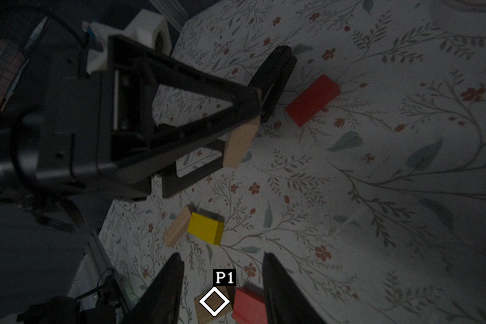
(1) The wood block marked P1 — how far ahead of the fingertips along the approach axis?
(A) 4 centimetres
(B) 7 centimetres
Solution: (B)
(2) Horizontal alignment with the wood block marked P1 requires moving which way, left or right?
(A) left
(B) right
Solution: (A)
